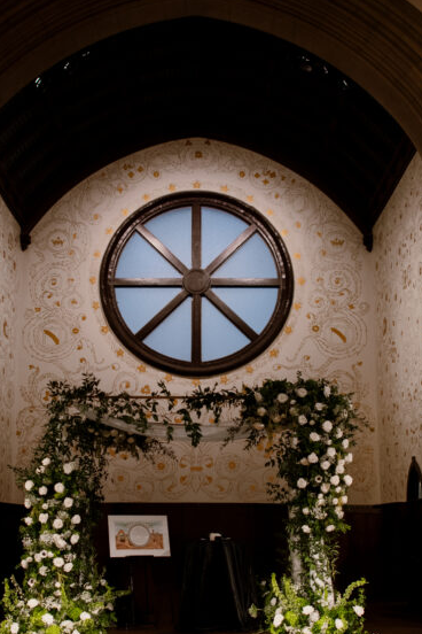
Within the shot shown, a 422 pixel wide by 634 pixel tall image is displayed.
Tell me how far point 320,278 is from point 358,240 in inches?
29.6

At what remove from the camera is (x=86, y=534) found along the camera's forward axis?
18.7ft

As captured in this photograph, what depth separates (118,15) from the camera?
299 inches

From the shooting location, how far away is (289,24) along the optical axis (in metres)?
7.65

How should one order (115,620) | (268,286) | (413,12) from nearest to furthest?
(115,620) < (413,12) < (268,286)

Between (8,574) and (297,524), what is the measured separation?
4.15 meters

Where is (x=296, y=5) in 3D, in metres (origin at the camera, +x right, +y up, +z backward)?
(0.79, 2.86, -7.55)

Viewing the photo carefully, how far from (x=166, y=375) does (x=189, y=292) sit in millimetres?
1105

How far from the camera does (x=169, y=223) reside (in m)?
10.6

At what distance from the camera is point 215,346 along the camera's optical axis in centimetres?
1021

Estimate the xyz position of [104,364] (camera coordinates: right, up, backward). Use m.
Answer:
(-1.34, -0.61, -10.06)

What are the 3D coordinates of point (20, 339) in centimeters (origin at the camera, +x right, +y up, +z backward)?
(-244, -29, -1017)

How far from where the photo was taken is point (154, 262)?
10.4 m

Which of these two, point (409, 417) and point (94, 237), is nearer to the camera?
point (409, 417)

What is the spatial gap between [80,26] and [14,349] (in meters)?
4.19

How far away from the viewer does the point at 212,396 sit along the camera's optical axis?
22.2 ft

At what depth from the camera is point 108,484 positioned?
9.80 metres

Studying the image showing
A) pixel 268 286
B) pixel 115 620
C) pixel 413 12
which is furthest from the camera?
pixel 268 286

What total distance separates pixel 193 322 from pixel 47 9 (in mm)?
4234

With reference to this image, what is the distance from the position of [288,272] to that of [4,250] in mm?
3584

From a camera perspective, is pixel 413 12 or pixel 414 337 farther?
pixel 414 337

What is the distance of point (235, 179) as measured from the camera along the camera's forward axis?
10.7m

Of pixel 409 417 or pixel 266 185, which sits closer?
pixel 409 417
